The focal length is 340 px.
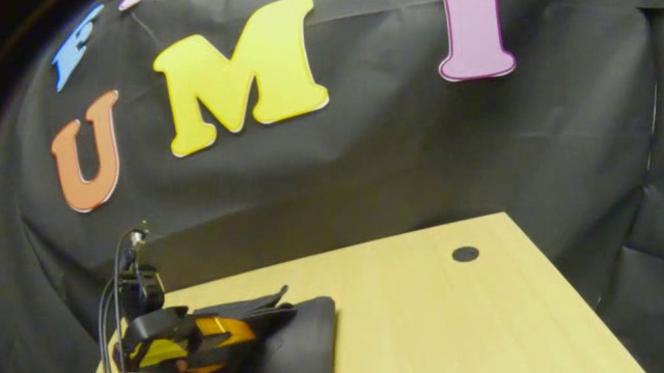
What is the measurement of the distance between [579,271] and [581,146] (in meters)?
0.408

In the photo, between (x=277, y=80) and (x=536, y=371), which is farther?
(x=277, y=80)

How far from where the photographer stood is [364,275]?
26.12 inches

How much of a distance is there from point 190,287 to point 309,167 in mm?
547

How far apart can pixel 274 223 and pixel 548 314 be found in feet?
2.032

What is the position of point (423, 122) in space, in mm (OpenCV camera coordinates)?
(177, -153, 664)

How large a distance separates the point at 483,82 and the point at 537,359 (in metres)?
0.590

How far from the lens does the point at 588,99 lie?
1.872 ft

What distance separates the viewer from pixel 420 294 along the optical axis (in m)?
0.541

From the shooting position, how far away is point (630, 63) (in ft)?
1.632

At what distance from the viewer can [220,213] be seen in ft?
2.564

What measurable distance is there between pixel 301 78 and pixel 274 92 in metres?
0.064

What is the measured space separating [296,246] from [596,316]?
0.672 meters

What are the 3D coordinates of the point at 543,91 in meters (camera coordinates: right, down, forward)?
(0.415, -0.261, 0.594)

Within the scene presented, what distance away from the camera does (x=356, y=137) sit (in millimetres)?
690

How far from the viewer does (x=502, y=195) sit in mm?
702

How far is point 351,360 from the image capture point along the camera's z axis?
1.477 ft

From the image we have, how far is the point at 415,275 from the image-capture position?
1.979ft

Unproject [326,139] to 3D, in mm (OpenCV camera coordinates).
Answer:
(-17, -111, 699)

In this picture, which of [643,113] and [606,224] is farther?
[606,224]
